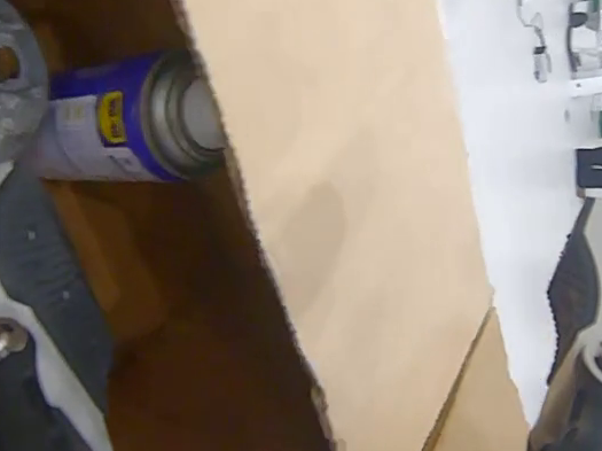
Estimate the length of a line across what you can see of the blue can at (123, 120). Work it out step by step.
Real size ≈ 4.2 cm
Endpoints: (111, 63), (136, 181)
Size in the image = √((136 - 111)² + (181 - 63)²) = 121 px
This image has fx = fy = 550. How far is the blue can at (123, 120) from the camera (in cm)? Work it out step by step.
Distance = focal length · real size / size in the image = 550 · 4.2 / 121 = 19.1 cm
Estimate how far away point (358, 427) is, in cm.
15.5
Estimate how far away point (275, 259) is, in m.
0.129
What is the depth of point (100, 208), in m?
0.261
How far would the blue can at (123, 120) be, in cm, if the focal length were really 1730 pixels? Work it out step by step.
Distance = focal length · real size / size in the image = 1730 · 4.2 / 121 = 60.0 cm
